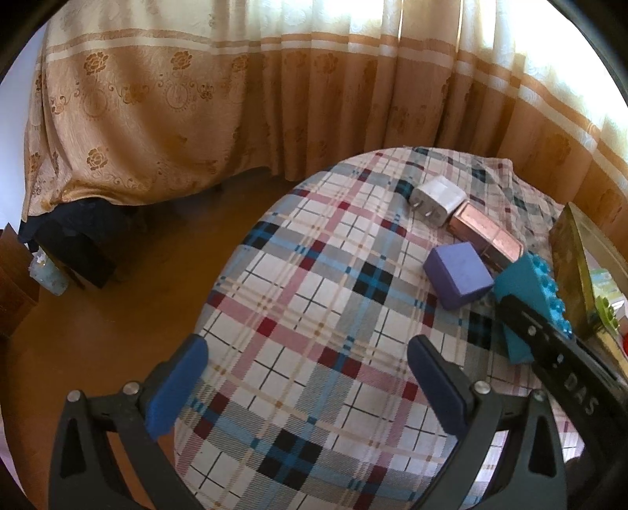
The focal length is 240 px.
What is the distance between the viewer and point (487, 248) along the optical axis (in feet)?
0.496

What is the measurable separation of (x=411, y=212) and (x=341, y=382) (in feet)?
0.477

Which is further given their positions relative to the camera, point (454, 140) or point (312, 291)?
point (454, 140)

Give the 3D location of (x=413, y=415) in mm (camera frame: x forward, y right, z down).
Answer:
(96, 54, 74)

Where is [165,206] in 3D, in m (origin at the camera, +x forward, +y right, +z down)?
(1.097, -0.756, -0.333)

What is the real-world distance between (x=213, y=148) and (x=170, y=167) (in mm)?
213

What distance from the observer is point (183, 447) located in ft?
0.262

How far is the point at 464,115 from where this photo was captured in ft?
1.297

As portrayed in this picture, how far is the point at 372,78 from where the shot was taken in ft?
1.629

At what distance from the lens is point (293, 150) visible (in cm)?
96.3

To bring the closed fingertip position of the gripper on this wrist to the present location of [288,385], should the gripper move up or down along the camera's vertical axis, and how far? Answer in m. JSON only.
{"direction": "down", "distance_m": 0.020}

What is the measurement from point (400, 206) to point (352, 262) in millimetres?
77

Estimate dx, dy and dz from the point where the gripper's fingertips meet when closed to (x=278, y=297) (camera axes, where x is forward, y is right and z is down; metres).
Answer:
(0.001, -0.015, -0.019)

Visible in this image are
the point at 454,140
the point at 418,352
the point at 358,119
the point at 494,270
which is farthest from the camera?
the point at 358,119

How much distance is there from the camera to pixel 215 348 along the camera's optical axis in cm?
11.2

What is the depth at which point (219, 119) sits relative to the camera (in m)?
0.805

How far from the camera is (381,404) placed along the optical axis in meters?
0.100

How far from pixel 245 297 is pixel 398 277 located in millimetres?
94

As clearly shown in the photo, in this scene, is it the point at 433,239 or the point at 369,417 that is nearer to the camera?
the point at 369,417

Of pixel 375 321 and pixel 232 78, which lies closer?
pixel 375 321

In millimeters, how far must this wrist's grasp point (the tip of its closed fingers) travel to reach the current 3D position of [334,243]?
60

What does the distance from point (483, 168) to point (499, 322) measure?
22.4 centimetres

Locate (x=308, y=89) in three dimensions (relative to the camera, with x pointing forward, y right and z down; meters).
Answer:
(0.690, 0.005, -0.642)

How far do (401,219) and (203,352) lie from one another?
0.164 metres

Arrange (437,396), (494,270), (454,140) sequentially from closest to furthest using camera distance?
(437,396), (494,270), (454,140)

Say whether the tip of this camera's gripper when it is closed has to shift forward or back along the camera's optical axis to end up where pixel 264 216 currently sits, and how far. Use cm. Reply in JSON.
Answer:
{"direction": "forward", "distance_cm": 4.2}

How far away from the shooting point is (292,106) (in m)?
0.796
